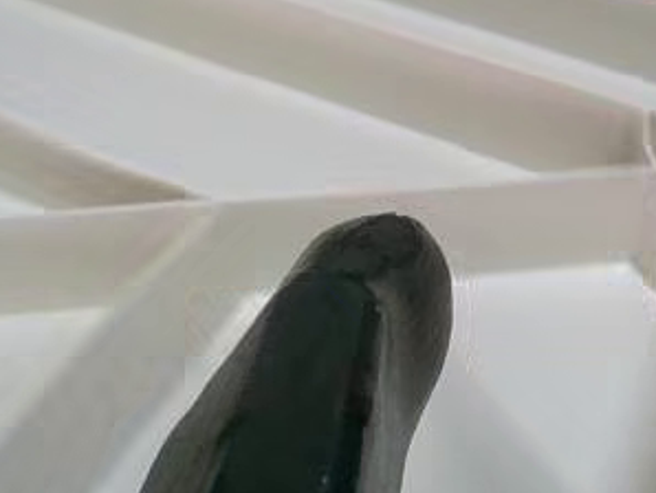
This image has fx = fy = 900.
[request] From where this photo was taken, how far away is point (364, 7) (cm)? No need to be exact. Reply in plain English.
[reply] It's about 25 centimetres away.
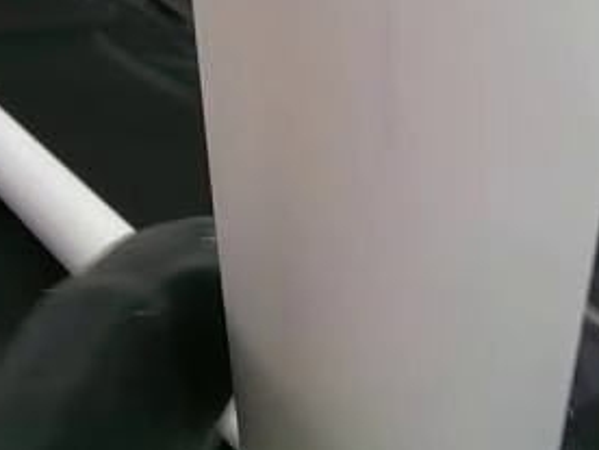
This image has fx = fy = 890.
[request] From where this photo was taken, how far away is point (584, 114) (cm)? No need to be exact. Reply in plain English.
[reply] It's about 6 centimetres away.
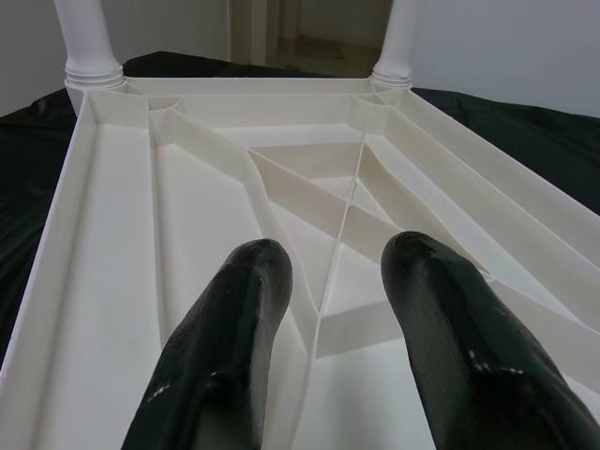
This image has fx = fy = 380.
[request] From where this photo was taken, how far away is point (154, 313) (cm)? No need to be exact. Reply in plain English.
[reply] It's about 17 centimetres away.
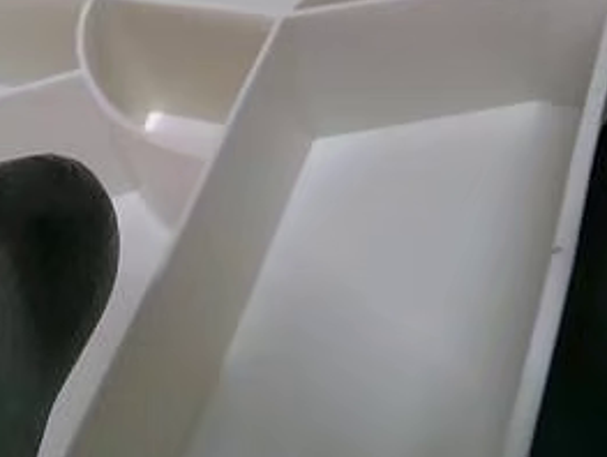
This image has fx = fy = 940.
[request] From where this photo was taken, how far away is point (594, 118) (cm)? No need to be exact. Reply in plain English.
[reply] It's about 15 centimetres away.
